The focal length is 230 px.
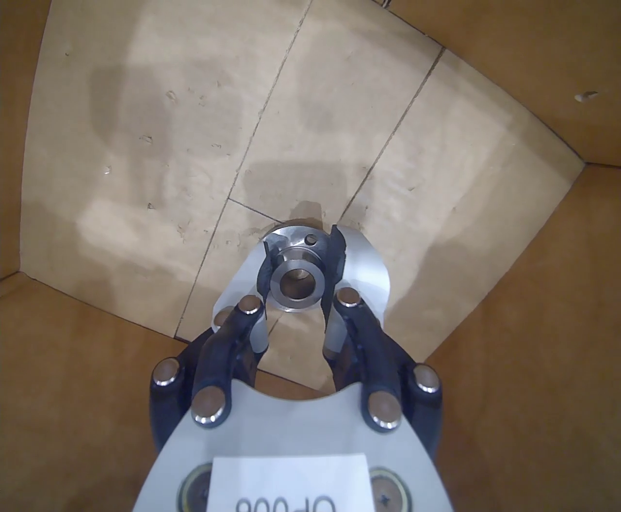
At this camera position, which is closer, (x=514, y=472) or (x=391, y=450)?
(x=391, y=450)

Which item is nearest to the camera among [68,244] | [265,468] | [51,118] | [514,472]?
[265,468]

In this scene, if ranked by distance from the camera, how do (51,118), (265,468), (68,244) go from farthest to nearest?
(68,244) > (51,118) > (265,468)

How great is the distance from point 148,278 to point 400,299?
0.564 ft

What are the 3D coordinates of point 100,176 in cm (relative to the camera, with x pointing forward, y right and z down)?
(13.1, -11.8, -4.1)

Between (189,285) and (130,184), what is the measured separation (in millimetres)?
72

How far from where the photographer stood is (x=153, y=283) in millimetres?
157

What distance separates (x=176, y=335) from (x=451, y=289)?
0.20 metres

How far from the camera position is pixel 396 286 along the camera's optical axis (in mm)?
156

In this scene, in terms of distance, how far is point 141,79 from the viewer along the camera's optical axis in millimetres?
115

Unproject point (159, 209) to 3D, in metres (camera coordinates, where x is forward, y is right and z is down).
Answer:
(0.139, -0.087, -0.022)

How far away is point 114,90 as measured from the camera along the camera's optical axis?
116 mm

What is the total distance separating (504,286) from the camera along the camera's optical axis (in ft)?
0.49

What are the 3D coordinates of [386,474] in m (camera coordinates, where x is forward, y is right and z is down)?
(0.050, 0.019, 0.053)

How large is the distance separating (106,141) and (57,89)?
38 millimetres

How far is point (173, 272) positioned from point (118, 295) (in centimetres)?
4.7

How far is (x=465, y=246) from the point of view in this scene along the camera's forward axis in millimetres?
147

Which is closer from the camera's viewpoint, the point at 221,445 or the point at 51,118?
the point at 221,445

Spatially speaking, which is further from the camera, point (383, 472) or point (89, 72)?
point (89, 72)

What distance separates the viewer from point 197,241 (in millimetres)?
147

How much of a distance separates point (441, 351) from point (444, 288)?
0.05 meters

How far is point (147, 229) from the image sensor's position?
14.3 centimetres

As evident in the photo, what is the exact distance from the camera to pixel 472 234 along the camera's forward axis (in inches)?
5.66
